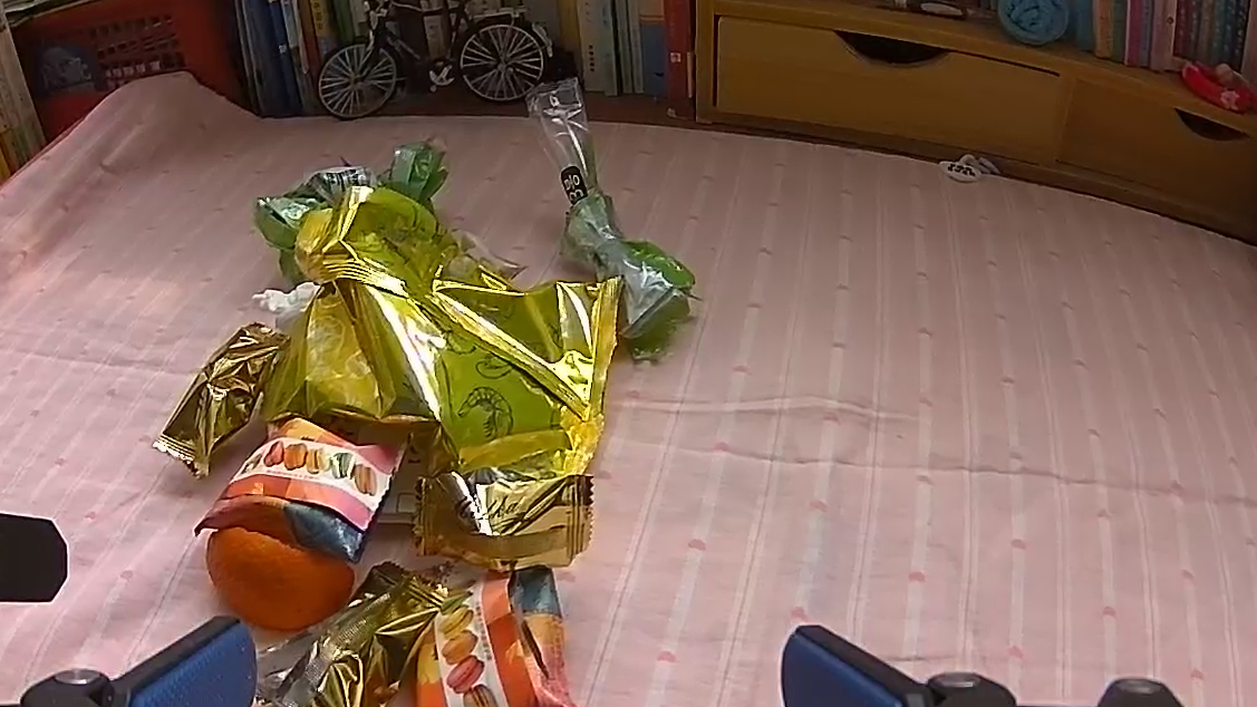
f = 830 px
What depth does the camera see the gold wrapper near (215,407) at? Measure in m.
I'd estimate 0.348 meters.
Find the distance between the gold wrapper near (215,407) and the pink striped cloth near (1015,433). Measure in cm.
Straight line: 35.9 centimeters.
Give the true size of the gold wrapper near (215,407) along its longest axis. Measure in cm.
About 7.4 centimeters, I think.
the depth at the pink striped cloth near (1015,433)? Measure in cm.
I'd say 33.2 centimeters.
